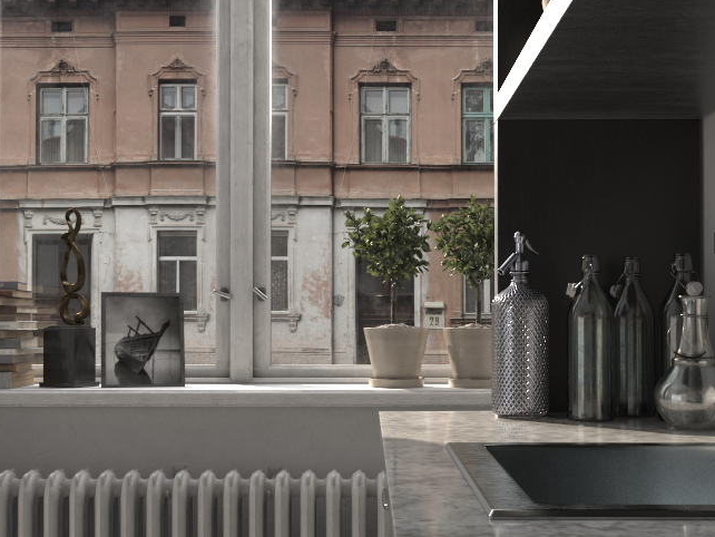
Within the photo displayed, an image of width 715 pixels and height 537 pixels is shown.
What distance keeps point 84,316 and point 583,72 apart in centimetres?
161

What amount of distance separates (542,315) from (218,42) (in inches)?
58.2

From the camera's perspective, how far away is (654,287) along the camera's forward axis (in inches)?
76.6

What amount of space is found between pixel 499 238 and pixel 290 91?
1.14 metres

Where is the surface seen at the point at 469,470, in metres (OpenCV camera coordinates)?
(0.13, 0.23, 1.14)

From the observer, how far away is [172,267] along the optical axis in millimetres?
2856

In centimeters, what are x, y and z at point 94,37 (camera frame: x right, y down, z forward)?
(-76, -67, 290)

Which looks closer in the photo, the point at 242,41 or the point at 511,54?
the point at 511,54

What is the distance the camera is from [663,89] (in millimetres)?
1713

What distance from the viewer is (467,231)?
8.95 feet

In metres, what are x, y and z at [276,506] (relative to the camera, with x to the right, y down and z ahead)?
(-0.20, 0.58, 2.40)

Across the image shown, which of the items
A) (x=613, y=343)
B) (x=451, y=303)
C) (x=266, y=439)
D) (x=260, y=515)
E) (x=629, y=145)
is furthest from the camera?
(x=451, y=303)

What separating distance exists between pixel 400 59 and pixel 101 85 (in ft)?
2.85

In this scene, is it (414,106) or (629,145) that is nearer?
(629,145)

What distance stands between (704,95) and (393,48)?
4.21ft

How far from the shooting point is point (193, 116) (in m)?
2.88

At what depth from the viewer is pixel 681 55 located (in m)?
1.49

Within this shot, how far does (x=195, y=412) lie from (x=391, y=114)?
1017mm

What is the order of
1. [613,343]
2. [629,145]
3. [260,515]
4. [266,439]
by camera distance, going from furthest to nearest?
[266,439] → [260,515] → [629,145] → [613,343]

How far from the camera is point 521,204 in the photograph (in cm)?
196

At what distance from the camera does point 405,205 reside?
266 cm

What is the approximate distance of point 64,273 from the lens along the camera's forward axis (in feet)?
8.88

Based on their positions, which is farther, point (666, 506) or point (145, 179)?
point (145, 179)
